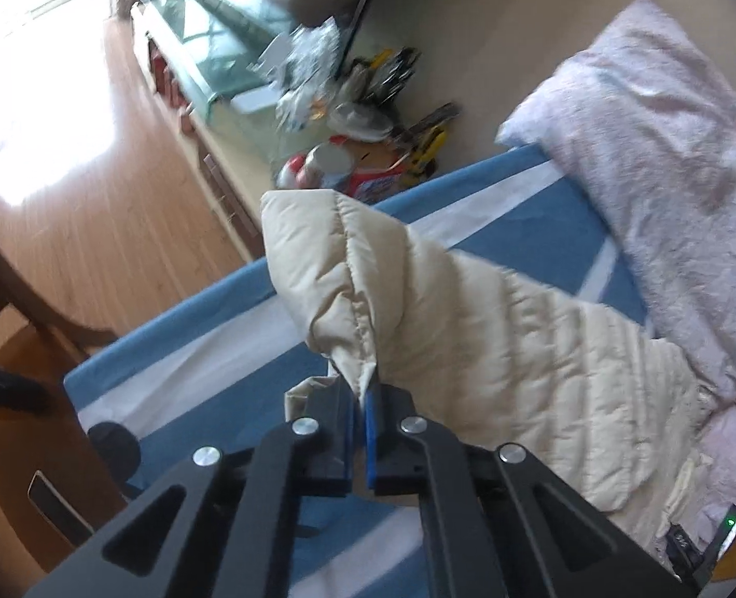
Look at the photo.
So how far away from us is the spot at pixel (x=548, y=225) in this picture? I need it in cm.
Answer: 28.2 cm
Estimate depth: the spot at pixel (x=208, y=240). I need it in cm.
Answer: 84.1 cm
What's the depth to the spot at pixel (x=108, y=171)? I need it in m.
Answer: 0.773 m
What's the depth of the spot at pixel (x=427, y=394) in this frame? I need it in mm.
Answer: 150 mm
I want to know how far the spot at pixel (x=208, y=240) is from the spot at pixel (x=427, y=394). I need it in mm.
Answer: 879 mm
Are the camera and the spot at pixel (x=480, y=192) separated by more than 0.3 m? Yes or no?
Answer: no
